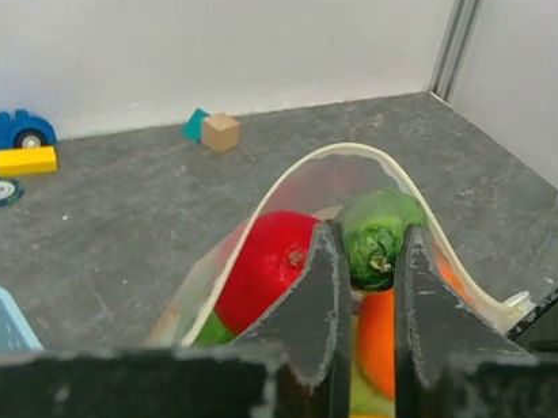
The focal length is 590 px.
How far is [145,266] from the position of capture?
20.81 inches

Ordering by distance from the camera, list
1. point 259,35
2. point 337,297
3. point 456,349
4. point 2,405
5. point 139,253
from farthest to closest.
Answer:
1. point 259,35
2. point 139,253
3. point 337,297
4. point 456,349
5. point 2,405

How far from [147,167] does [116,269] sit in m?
0.145

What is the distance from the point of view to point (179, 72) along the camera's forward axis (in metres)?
0.703

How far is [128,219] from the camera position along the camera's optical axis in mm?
573

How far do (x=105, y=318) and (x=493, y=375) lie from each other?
18.79 inches

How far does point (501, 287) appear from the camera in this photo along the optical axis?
0.553 m

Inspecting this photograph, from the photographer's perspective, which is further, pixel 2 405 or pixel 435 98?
pixel 435 98

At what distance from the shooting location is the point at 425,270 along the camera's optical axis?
10.9cm

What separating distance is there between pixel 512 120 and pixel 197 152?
445mm

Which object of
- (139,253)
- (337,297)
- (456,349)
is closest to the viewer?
(456,349)

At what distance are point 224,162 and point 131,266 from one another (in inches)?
7.04

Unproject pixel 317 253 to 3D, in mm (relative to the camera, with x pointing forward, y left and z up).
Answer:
(121, -8, -9)

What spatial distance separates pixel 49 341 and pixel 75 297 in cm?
4.3

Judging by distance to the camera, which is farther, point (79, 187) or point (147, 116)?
point (147, 116)

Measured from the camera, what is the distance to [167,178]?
2.053 feet

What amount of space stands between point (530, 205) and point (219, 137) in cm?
37.2

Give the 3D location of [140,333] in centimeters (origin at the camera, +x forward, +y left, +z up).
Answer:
(47.5, 10.1, -9.2)

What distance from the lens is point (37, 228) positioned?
0.550 metres

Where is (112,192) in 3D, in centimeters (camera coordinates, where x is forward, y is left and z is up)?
(60.0, 15.6, 1.8)

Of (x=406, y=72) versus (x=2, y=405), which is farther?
(x=406, y=72)

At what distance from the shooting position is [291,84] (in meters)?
0.781

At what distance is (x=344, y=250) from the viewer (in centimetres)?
12.6
